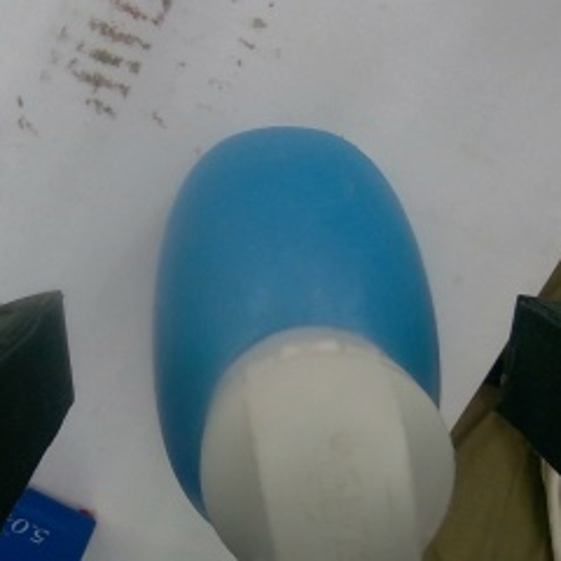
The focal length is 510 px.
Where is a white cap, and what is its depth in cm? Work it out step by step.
Position in the image: (328, 456)
Edges: (204, 444), (449, 444)
Size in the image = 449 − 204 = 245 px
True size ≈ 2.9 cm
Distance = focal length × true size ÷ size in the image = 510 × 2.9 ÷ 245 = 6.0 cm
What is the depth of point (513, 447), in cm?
40.6
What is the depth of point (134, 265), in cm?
24.7
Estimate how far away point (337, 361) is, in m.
0.06
